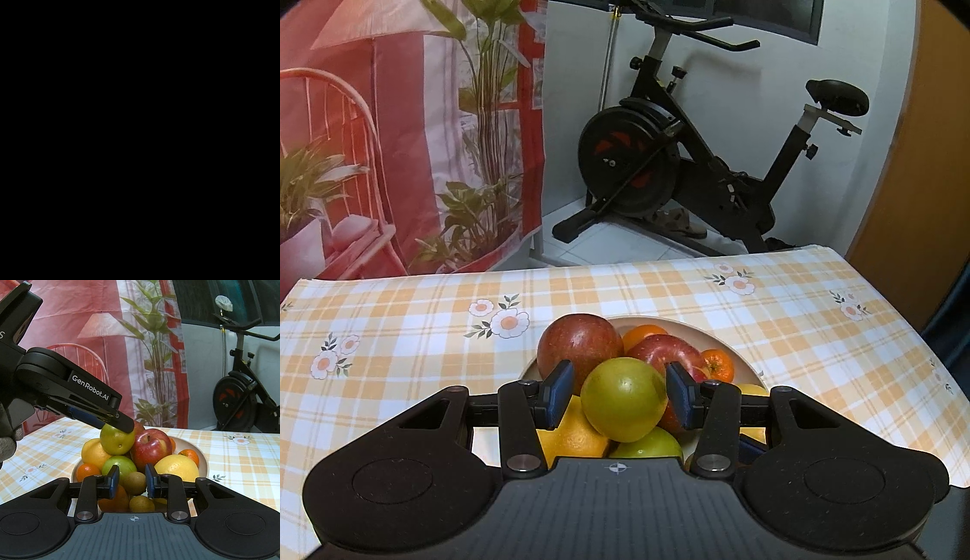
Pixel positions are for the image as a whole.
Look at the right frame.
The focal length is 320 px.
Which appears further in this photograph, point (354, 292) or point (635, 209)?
point (635, 209)

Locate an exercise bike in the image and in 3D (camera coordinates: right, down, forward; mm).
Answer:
[690,172], at (265, -442, 1108)

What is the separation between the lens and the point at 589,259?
1.234m

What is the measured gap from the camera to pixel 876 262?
602 mm

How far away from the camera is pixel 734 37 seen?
91.9 cm

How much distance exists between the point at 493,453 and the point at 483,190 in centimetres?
65.0

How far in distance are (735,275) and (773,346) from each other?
0.119 metres

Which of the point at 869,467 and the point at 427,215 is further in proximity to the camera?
the point at 427,215

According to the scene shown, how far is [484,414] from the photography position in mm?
93

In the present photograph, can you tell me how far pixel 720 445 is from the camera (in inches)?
2.66

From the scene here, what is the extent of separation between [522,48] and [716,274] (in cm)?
69.3

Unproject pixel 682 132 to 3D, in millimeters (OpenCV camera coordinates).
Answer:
(228, -572, 1034)

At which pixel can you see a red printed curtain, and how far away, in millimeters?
[388, 150], 411 millimeters

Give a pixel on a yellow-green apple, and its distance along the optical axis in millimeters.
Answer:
[622, 398], 152 millimeters

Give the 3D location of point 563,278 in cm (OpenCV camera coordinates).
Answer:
(-6.2, -1.5, 35.7)

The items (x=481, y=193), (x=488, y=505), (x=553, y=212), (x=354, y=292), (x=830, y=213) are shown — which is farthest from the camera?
(x=553, y=212)

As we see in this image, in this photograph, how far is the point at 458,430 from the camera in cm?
7.1

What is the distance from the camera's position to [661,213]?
54.59 inches

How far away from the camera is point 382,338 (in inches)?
10.13

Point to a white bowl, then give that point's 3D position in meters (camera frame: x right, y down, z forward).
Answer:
[736, 357], at (0.099, 0.055, 0.254)

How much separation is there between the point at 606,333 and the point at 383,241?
51.4cm
